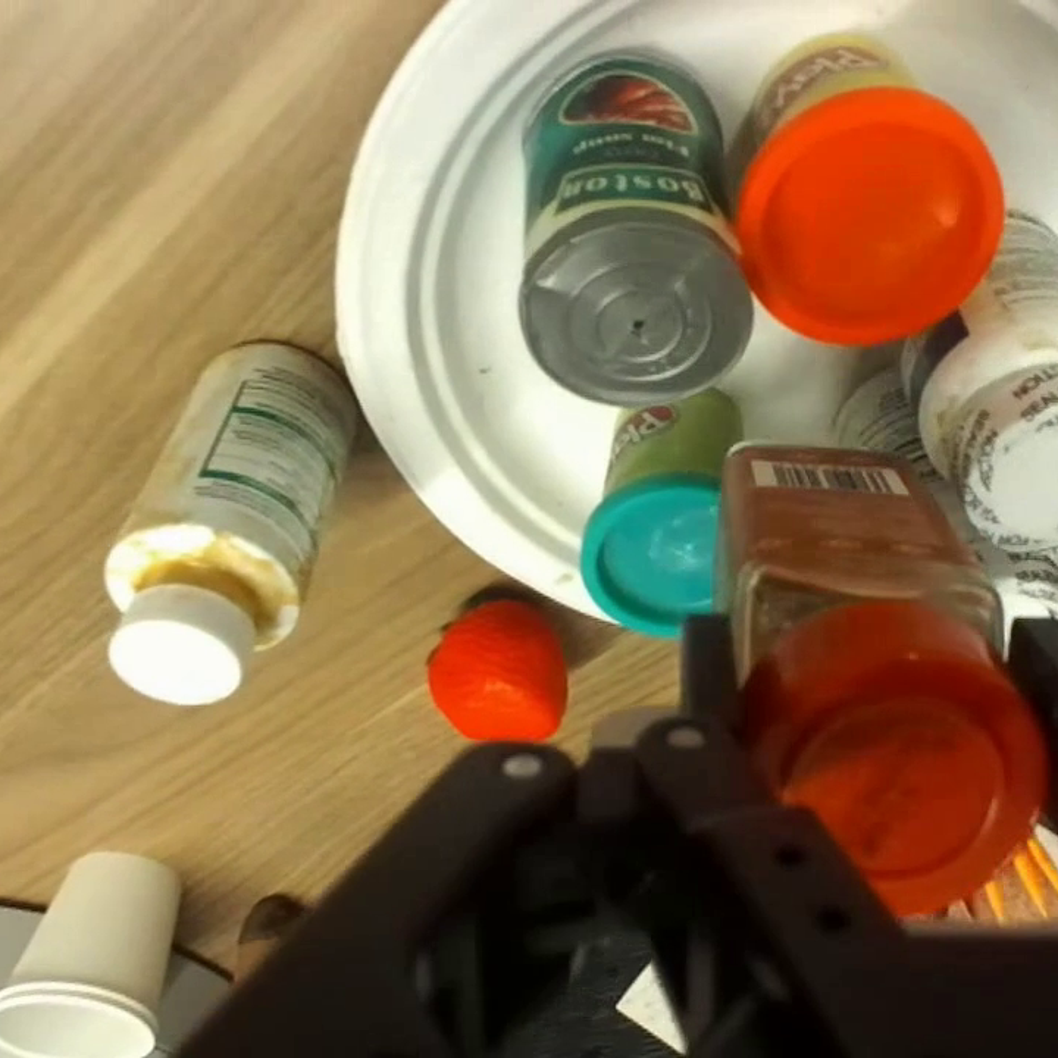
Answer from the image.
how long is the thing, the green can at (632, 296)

It's about 3.0 inches long.

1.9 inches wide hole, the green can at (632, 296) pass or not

Yes.

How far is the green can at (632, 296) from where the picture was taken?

Approximately 7.9 inches.

